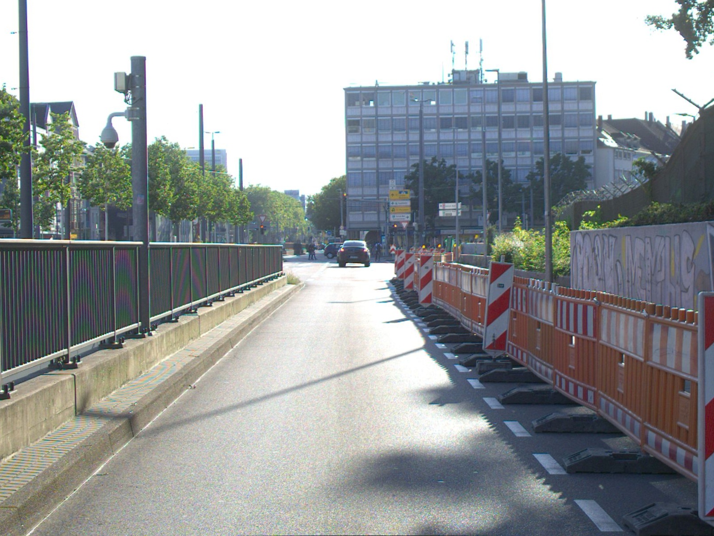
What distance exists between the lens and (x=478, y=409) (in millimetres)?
13941

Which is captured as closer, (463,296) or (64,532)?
(64,532)

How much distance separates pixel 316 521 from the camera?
27.4 ft

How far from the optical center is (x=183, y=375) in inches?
611

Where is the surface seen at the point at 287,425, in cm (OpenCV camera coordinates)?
(-58, 129, 1264)

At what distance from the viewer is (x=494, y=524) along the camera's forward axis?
835cm

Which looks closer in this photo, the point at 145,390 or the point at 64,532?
the point at 64,532

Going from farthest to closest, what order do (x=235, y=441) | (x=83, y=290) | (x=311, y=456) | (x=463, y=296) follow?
(x=463, y=296)
(x=83, y=290)
(x=235, y=441)
(x=311, y=456)

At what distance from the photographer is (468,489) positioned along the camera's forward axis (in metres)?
9.54

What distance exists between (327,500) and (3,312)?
8.15ft

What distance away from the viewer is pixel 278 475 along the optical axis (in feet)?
32.9

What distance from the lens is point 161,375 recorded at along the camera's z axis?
15392 millimetres

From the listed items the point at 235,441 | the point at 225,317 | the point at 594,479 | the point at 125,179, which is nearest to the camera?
the point at 594,479

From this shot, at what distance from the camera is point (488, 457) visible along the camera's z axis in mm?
10911

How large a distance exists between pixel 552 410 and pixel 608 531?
5755 millimetres

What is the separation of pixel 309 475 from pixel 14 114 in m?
27.7

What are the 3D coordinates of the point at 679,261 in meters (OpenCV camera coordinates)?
(4.68, -0.10, 22.17)

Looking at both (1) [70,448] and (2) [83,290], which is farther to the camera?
(2) [83,290]

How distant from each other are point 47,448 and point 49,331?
1.56 meters

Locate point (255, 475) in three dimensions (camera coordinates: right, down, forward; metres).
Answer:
(-0.65, 1.32, 9.82)

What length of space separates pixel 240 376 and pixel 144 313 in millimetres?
1490

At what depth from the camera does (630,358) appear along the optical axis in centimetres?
1146

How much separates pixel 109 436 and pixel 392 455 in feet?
6.55
